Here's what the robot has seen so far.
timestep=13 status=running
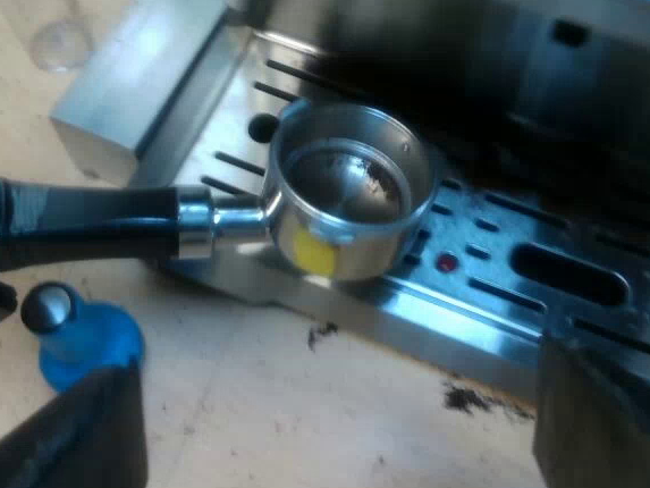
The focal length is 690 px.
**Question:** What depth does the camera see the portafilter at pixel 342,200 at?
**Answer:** 292 millimetres

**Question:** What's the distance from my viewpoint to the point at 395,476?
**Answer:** 336 millimetres

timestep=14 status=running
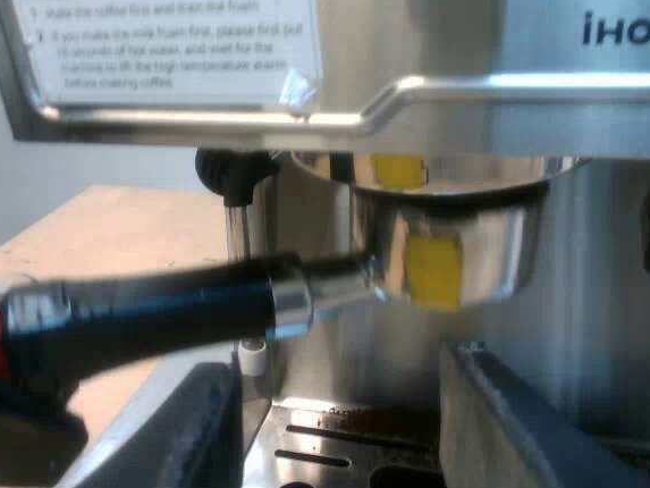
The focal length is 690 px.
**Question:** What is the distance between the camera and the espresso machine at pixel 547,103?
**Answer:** 138 millimetres

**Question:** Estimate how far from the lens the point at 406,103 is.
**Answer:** 146 millimetres

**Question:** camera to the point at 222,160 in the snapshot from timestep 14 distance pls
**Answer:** 275 millimetres

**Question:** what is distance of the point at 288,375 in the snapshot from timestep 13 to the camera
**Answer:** 358 millimetres

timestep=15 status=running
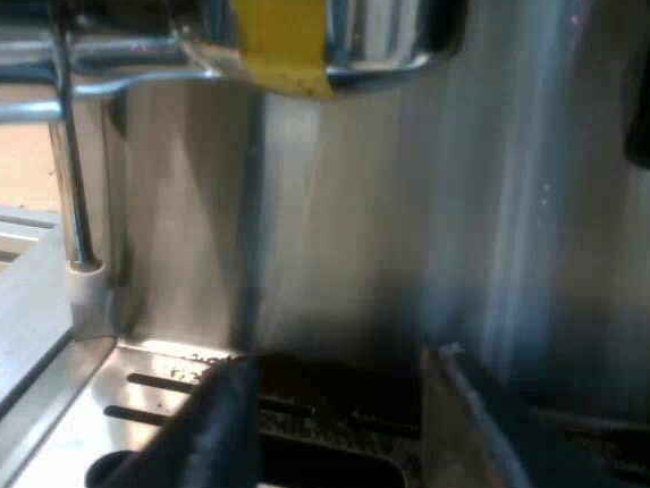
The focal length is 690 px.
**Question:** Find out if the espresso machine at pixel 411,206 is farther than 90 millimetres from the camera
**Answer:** yes

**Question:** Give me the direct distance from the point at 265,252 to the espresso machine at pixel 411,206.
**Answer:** 50 millimetres

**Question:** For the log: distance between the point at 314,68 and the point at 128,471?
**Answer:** 70 millimetres

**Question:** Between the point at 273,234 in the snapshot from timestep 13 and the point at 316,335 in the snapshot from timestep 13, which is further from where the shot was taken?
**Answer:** the point at 316,335 in the snapshot from timestep 13

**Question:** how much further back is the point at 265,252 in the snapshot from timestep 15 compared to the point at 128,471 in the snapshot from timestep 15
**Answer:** 138 millimetres

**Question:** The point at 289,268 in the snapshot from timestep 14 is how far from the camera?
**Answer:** 210 millimetres

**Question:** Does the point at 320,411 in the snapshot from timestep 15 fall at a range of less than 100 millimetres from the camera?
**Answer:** no

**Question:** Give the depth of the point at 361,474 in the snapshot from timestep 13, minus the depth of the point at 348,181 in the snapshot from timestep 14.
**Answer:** 156 millimetres

